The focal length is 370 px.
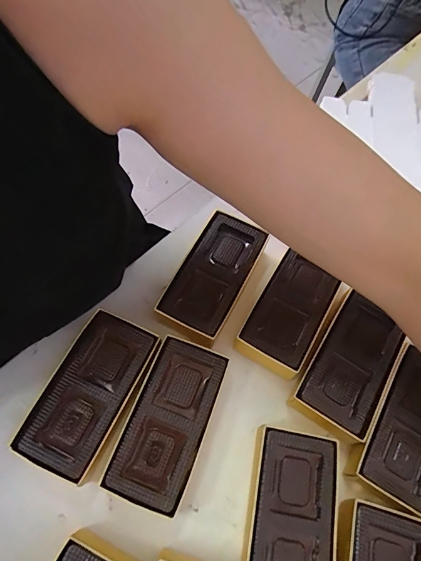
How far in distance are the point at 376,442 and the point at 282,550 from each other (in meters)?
0.10

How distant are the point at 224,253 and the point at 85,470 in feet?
0.65

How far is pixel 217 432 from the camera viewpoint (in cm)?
29.6

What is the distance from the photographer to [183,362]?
29.0cm

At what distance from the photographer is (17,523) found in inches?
10.22

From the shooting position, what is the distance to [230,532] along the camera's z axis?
0.27 metres

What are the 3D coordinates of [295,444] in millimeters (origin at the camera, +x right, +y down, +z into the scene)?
(61, 118, 268)

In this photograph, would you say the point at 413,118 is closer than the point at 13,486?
No

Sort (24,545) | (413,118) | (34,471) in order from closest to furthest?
1. (24,545)
2. (34,471)
3. (413,118)

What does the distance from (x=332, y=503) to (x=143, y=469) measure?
13.2 centimetres

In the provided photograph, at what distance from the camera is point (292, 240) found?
9.22 inches

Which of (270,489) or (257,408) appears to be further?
(257,408)

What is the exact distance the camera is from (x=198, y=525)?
0.27 m

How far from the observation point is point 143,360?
11.35 inches

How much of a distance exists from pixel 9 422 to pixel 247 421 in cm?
18.8

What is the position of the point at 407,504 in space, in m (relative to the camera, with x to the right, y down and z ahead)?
(0.133, 0.151, 0.252)

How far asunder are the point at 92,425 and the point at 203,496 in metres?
0.10

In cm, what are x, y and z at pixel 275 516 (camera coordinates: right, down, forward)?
(4.4, 16.0, 25.3)

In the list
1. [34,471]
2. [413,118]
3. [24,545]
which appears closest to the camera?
[24,545]

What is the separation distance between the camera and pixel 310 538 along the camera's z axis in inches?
9.70

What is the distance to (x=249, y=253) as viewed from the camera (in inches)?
13.17

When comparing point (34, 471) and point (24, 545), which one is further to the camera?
point (34, 471)

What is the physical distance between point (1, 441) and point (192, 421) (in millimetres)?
149
